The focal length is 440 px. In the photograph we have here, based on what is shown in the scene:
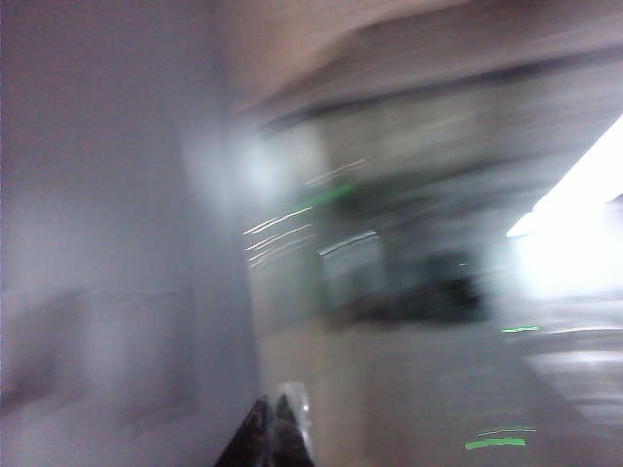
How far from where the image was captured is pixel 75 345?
1.252 feet

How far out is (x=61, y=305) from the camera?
15.22 inches

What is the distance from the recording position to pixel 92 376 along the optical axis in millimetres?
382

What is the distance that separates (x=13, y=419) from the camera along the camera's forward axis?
36.4 cm

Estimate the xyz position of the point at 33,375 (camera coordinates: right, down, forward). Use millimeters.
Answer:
(-232, 117, 363)

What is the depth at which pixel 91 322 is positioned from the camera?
1.294 ft

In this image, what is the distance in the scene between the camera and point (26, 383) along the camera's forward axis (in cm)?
36.2

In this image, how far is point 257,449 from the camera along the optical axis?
0.077 metres

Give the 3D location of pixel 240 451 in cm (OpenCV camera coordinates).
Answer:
(-1.3, 3.8, 7.6)

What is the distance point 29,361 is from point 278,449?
0.372m

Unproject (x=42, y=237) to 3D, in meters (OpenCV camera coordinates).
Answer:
(-0.245, 0.005, 0.397)

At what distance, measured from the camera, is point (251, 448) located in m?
0.078

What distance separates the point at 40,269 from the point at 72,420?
0.431ft

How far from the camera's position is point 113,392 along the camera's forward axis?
0.386 metres
